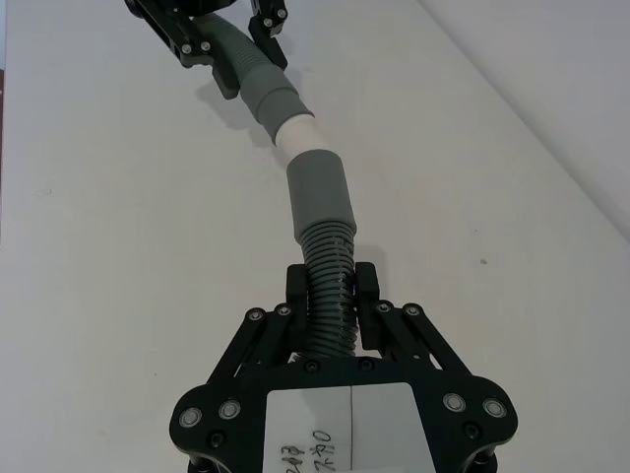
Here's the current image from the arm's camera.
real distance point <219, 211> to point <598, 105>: 31.8 centimetres
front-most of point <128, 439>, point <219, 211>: point <128, 439>
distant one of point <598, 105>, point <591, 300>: point <598, 105>
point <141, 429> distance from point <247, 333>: 8.9 centimetres
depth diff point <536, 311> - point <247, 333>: 9.7 centimetres
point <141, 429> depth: 18.0 centimetres
